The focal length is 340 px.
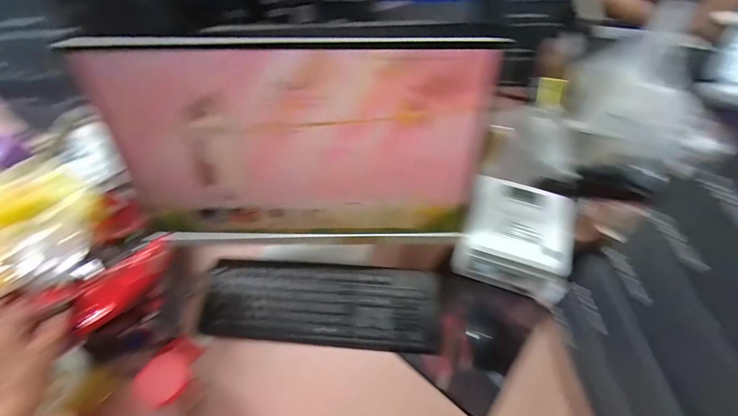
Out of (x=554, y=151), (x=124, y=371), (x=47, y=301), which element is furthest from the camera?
(x=554, y=151)

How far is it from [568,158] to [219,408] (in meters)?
0.829

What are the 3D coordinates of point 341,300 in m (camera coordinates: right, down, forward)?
(-0.051, 0.174, 0.648)

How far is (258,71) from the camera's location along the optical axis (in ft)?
1.550

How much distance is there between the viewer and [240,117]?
1.626ft

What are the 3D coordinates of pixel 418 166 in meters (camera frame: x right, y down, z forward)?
(0.084, -0.070, 0.578)

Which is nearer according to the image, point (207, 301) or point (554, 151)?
point (207, 301)

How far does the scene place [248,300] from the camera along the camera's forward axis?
64.9 centimetres

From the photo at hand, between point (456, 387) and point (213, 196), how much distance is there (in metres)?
0.518

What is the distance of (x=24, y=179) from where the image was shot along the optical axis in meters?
0.614

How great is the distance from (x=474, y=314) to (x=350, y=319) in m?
0.232

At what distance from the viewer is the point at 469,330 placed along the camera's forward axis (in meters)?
0.633

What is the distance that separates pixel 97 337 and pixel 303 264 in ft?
1.125

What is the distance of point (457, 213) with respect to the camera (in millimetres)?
617

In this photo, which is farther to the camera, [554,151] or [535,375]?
[554,151]

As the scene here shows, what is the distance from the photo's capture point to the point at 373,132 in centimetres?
53.8

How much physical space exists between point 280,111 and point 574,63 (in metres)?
0.781

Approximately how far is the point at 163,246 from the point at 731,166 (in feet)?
2.367

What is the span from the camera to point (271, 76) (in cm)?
47.4

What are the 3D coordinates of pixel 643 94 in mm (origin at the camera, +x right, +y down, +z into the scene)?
(580, -239, 725)

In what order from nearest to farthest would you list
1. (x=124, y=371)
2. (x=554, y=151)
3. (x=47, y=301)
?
(x=47, y=301)
(x=124, y=371)
(x=554, y=151)

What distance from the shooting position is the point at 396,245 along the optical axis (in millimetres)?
670

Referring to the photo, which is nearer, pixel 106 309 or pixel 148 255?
pixel 106 309
